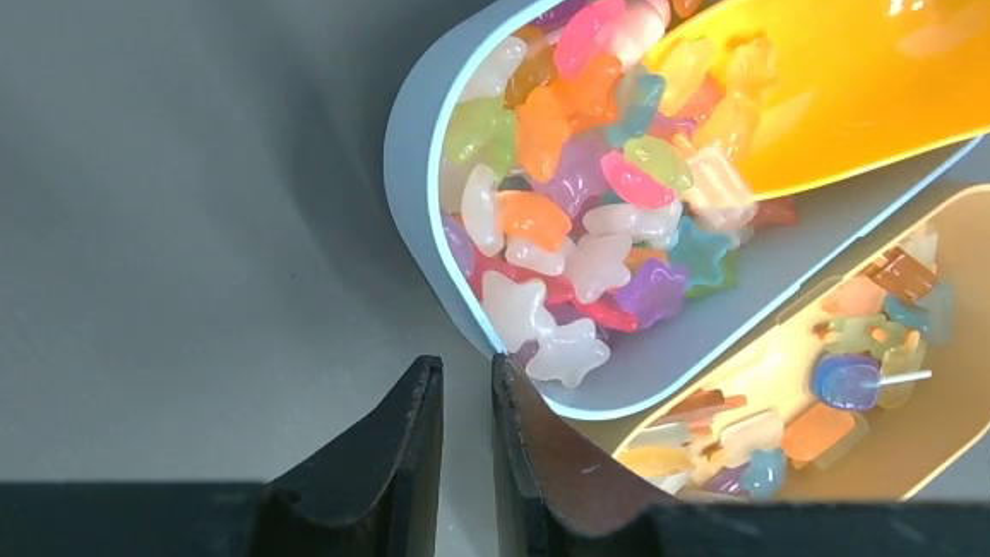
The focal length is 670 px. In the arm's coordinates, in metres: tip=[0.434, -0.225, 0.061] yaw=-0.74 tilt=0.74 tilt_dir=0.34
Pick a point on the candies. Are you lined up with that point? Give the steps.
Candies: at (591, 197)
Going straight down, the gripper lands at: (409, 325)
Gap right in the image: about 0.041 m
Gap up in the image: about 0.035 m
Image right, in the arm's axes = (cos(yaw), sin(yaw)) = (cos(-0.74), sin(-0.74)) = (0.738, -0.674)
Image up, in the arm's axes = (-sin(yaw), cos(yaw)) = (0.674, 0.738)
Move = gap right * image right + gap up * image up = 0.041 * (0.738, -0.674) + 0.035 * (0.674, 0.738) = (0.054, -0.002) m
Goal = tip + move = (0.434, -0.225) + (0.054, -0.002) = (0.488, -0.227) m
Distance to move = sqrt(0.054^2 + (-0.002)^2) = 0.054 m
Lined up (within 0.02 m)? 0.054 >= 0.02, so no
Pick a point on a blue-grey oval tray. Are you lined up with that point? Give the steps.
Blue-grey oval tray: at (415, 149)
Going straight down, the gripper lands at: (409, 325)
Gap right in the image: about -0.011 m
Gap up in the image: about 0.048 m
Image right, in the arm's axes = (cos(yaw), sin(yaw)) = (cos(-0.74), sin(-0.74)) = (0.738, -0.674)
Image up, in the arm's axes = (-sin(yaw), cos(yaw)) = (0.674, 0.738)
Move = gap right * image right + gap up * image up = -0.011 * (0.738, -0.674) + 0.048 * (0.674, 0.738) = (0.024, 0.043) m
Goal = tip + move = (0.434, -0.225) + (0.024, 0.043) = (0.458, -0.182) m
Distance to move = sqrt(0.024^2 + 0.043^2) = 0.049 m
Lined up (within 0.02 m)? 0.049 >= 0.02, so no
